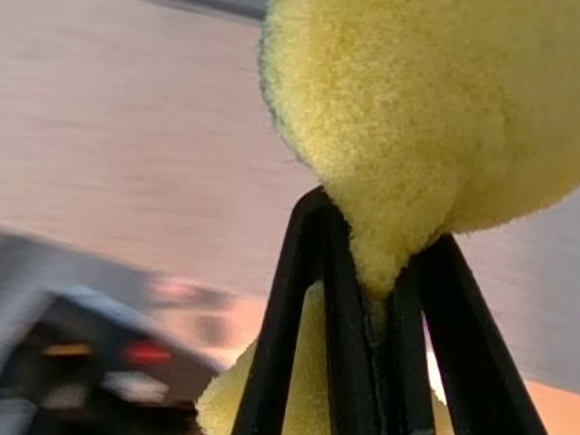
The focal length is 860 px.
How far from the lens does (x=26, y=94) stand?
1.116ft

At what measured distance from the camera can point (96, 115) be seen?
13.26 inches

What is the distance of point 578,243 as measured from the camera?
31.6 centimetres

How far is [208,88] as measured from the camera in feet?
1.087

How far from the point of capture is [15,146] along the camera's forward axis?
13.47 inches

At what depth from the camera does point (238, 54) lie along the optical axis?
12.99 inches

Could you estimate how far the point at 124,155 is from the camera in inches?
13.23
